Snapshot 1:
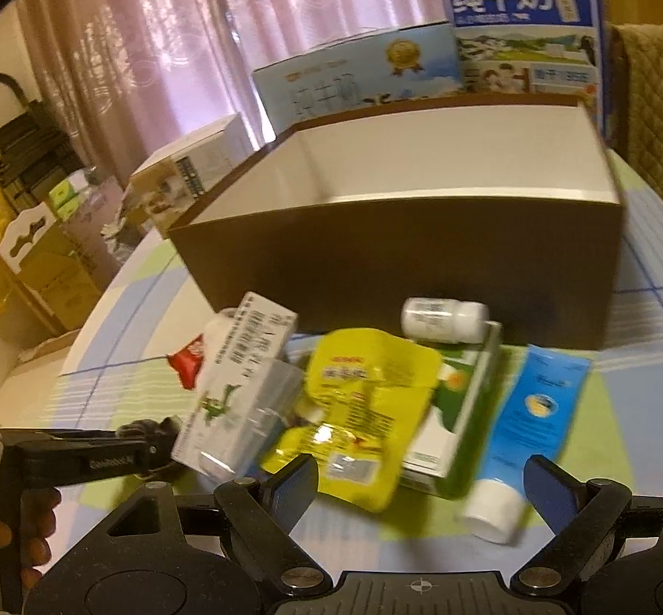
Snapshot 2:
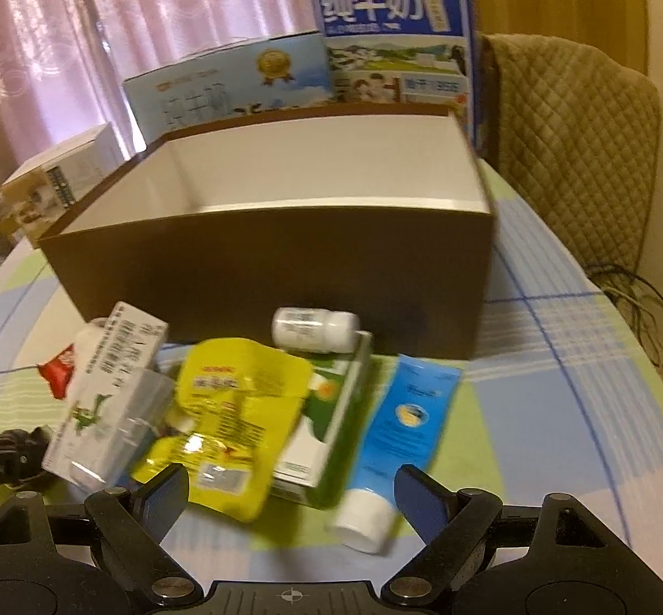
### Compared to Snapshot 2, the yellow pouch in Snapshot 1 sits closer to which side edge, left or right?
Right.

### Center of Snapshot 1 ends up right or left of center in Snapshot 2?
Left.

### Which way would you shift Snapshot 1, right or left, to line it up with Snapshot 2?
Left.

